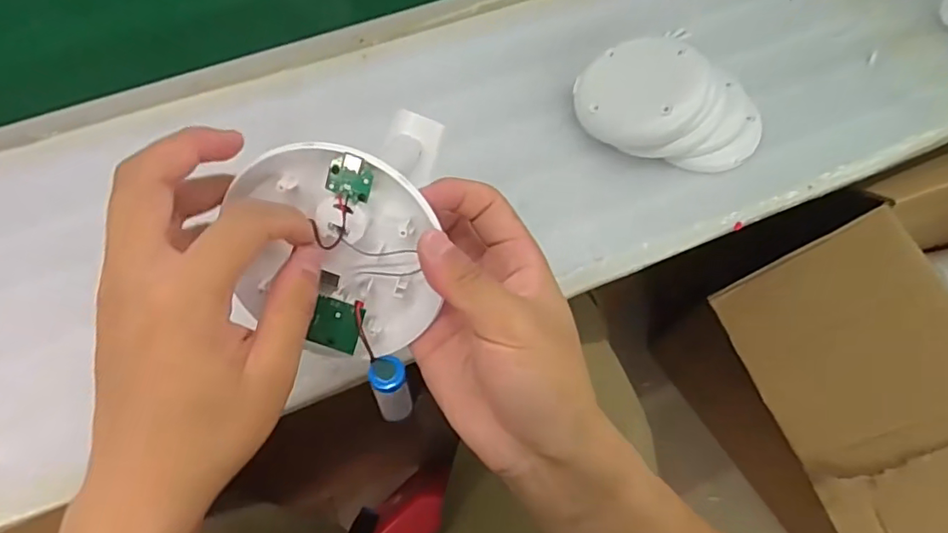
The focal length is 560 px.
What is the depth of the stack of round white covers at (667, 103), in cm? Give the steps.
Edge pixels: (573, 107), (756, 107)
True size ≈ 15.8 cm
Apparent size = 756 - 573 = 183 px
Distance = focal length × true size / apparent size = 560 × 15.8 / 183 = 48.3 cm
